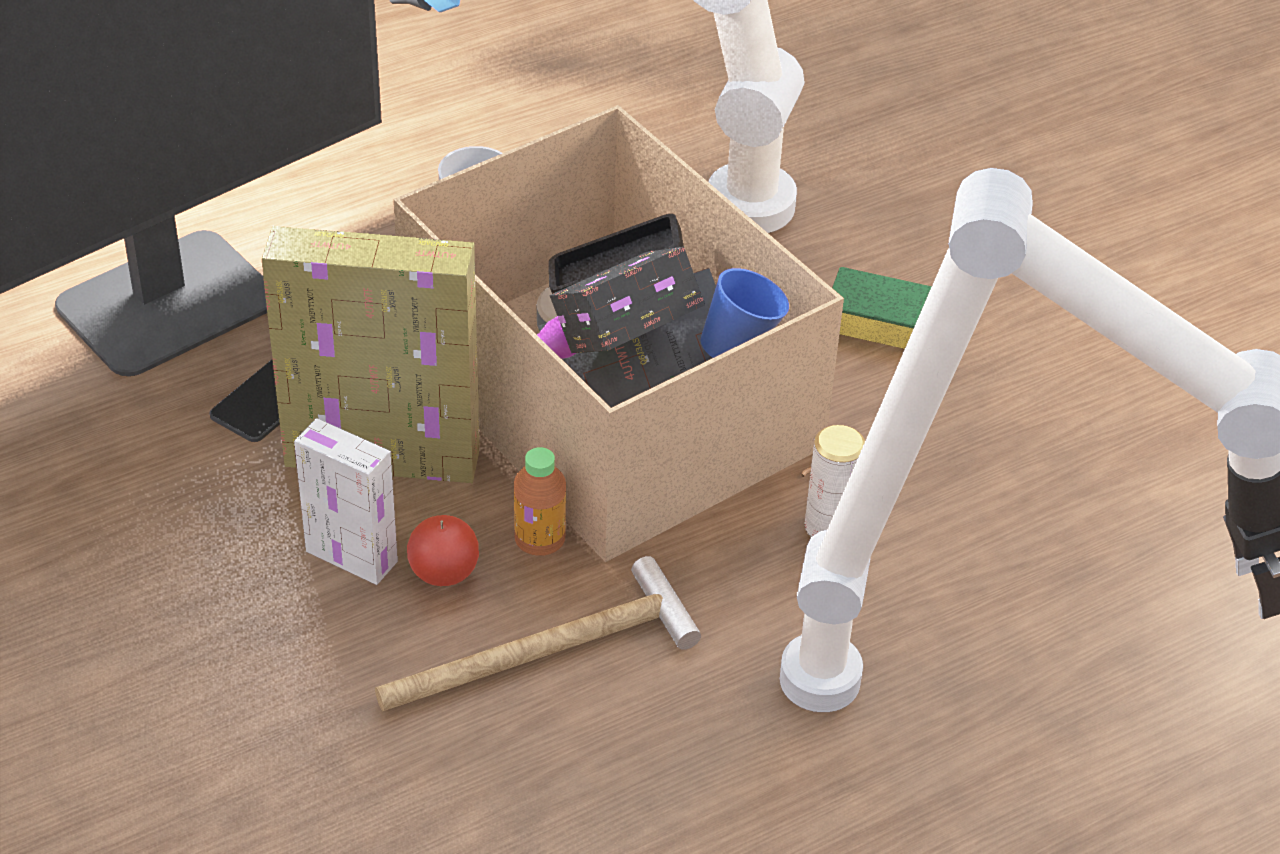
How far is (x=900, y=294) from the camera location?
266.3cm

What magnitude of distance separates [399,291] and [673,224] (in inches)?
14.19

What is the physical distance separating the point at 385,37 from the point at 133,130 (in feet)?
2.124

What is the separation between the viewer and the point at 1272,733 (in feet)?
7.461

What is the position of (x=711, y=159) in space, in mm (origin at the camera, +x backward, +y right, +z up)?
(-2896, 90, 338)

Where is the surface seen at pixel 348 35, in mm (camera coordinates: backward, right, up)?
(-2608, -332, 445)

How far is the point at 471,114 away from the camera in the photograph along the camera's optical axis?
2.947 m

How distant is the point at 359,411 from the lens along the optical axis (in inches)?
95.29

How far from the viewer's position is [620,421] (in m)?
2.272

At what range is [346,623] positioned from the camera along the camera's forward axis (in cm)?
233.8

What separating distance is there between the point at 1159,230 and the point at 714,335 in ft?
2.342

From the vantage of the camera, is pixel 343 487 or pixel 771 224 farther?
pixel 771 224

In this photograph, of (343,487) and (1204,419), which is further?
(1204,419)

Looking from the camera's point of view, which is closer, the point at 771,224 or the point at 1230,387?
the point at 1230,387

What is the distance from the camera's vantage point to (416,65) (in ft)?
9.901

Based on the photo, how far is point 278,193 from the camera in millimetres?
2822

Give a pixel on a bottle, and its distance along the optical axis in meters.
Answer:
(539,504), 2.356 meters

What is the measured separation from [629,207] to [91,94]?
62.9cm
